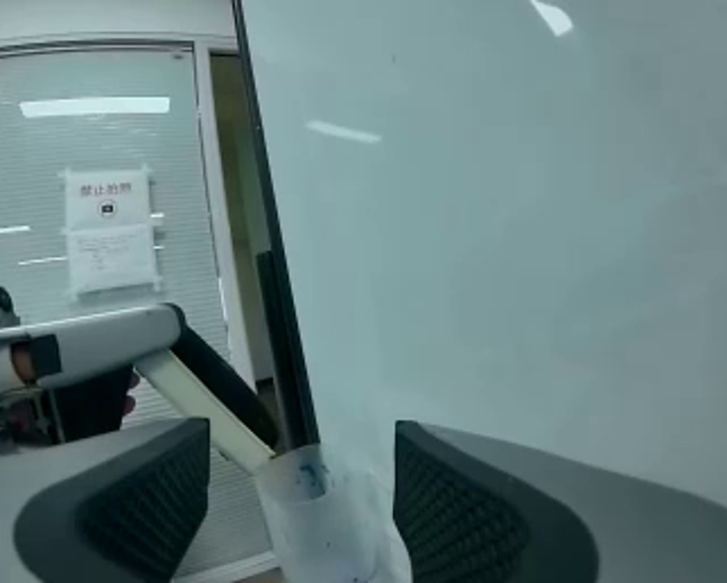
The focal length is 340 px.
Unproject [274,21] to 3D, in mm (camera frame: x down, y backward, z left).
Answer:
(-229, -233, 68)

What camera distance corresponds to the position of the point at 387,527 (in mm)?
227

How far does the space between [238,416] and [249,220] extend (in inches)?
49.29

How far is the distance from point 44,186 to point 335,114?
4.326 ft

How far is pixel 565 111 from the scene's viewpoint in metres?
0.106

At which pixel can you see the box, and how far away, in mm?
(323,536), 196 mm

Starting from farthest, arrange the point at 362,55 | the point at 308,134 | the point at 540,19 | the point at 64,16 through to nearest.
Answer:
the point at 64,16 → the point at 308,134 → the point at 362,55 → the point at 540,19

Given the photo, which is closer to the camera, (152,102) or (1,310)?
(1,310)

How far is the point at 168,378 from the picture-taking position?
0.160 m

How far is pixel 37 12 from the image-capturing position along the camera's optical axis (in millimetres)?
795

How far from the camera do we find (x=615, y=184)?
10.0 centimetres

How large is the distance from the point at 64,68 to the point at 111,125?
14.61 inches

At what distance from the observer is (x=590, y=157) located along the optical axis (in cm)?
10.4

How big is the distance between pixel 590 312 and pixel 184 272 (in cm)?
126.7

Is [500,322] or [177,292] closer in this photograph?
[500,322]

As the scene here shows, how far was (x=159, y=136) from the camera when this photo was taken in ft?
3.655

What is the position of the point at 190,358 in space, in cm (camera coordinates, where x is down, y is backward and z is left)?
(4.0, -17.7, 9.7)

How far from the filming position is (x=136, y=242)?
3.410ft
